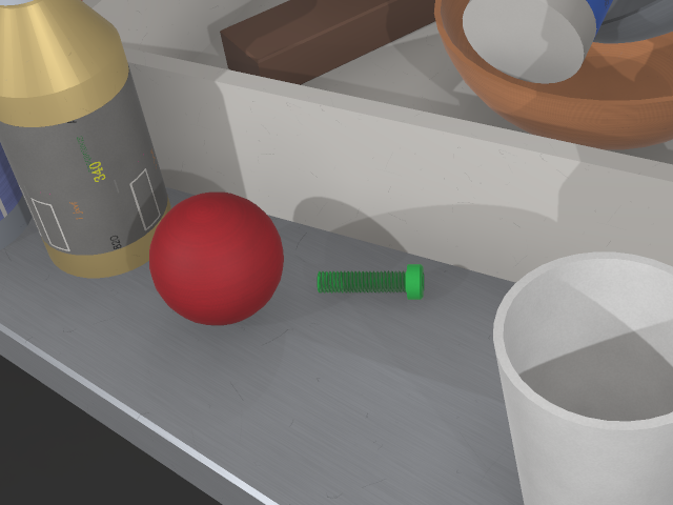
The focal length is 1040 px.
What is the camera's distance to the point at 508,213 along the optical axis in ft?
1.402

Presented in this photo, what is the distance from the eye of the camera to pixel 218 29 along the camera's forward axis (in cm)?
61.8

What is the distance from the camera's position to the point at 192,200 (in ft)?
1.419

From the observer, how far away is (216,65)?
0.597 metres

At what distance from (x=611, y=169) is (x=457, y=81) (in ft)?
0.611

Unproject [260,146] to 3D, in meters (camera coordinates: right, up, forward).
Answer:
(-0.034, 0.048, 0.473)

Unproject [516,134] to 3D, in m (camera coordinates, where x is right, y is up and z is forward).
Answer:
(0.071, 0.046, 0.408)

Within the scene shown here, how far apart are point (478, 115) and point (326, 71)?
9.4 centimetres

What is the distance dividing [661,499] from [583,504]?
0.082ft

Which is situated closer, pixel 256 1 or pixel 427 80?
pixel 427 80

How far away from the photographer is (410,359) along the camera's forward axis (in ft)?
1.410

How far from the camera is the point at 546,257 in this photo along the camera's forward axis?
434 millimetres

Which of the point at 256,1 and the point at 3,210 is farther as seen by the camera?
the point at 256,1

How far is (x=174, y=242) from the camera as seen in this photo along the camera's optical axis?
421 millimetres

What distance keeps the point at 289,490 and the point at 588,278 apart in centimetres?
14.0

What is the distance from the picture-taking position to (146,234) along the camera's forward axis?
0.482 meters

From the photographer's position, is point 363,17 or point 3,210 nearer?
point 3,210

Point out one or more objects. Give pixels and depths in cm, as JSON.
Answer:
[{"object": "ball", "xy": [216, 258], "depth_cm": 41.6}, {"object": "cup", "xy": [609, 369], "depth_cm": 35.7}, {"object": "bolt", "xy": [374, 282], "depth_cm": 44.9}, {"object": "bowl", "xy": [634, 77], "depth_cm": 53.8}]
